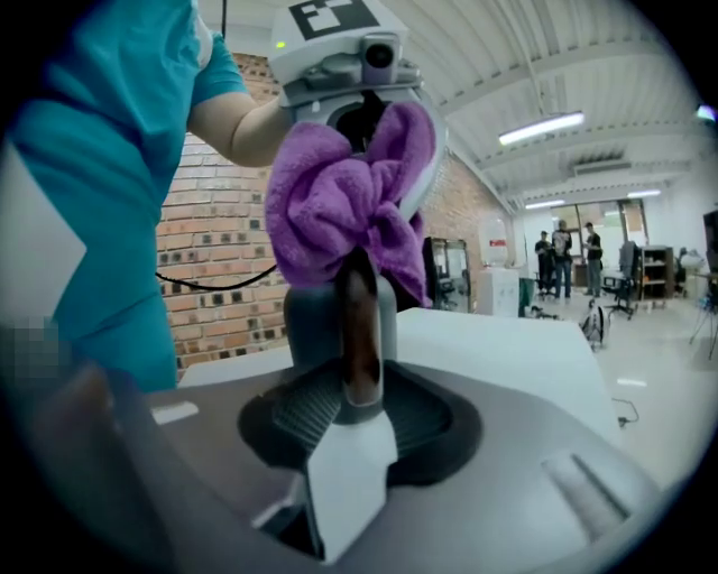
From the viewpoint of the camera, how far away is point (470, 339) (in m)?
0.362

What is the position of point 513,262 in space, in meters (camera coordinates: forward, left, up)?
(3.757, -4.216, 0.498)

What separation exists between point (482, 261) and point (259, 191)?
5.667 ft

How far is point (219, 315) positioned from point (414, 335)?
727 millimetres

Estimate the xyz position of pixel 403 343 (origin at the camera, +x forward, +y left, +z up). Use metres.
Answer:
(0.394, -0.102, -0.155)

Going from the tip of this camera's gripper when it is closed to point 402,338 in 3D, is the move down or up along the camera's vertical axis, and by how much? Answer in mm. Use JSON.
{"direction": "down", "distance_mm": 99}

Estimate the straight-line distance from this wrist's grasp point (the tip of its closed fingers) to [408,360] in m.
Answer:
0.256

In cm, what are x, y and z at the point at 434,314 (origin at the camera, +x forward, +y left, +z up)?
(60.0, -27.5, -12.7)

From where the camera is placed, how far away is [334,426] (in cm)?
16.3

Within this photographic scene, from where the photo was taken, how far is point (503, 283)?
1178 mm

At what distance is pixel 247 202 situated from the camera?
0.608 meters

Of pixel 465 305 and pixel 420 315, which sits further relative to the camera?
pixel 465 305

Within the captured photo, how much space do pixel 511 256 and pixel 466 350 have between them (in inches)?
205.14

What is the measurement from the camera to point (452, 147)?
1785 millimetres

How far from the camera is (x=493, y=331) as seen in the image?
37.7cm

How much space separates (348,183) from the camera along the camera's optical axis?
66 millimetres

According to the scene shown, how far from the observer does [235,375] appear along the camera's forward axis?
0.872 ft

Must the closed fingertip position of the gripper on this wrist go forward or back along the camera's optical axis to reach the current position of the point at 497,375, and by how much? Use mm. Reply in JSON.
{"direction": "forward", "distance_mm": 104}

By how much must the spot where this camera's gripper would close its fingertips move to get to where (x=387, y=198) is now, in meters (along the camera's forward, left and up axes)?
(-0.031, -0.019, 0.092)

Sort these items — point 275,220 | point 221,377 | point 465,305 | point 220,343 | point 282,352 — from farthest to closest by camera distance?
point 465,305 → point 220,343 → point 282,352 → point 221,377 → point 275,220

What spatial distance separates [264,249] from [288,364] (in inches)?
21.06

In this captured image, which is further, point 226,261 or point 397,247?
point 226,261

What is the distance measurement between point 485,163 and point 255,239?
388.1cm

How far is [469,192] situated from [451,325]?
93.72 inches

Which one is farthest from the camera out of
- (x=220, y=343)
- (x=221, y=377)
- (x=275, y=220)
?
(x=220, y=343)

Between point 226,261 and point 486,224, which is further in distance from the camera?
point 486,224

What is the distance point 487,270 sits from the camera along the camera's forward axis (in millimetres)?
1287
